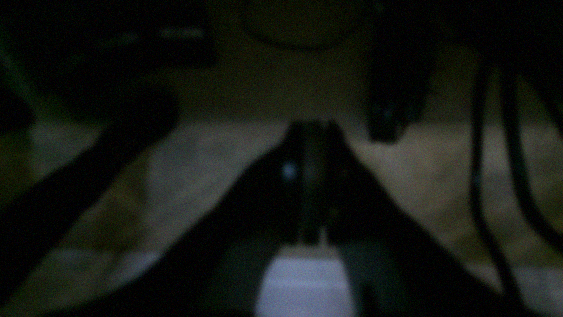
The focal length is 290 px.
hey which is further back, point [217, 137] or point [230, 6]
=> Point [217, 137]
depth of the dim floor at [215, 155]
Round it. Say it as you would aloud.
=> Eighty-four centimetres
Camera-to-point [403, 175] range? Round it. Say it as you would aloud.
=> Seventy-eight centimetres
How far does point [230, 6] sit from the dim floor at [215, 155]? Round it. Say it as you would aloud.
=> Thirty-nine centimetres
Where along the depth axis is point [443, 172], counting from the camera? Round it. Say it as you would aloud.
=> Seventy-six centimetres
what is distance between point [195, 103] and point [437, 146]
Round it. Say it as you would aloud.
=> Sixty-two centimetres
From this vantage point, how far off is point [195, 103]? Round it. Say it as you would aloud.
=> Seventy-five centimetres
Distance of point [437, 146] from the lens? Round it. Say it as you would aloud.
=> Seventy-one centimetres
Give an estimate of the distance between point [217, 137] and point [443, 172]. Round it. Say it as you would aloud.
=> Sixty-one centimetres
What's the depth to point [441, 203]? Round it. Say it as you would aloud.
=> Eighty-one centimetres
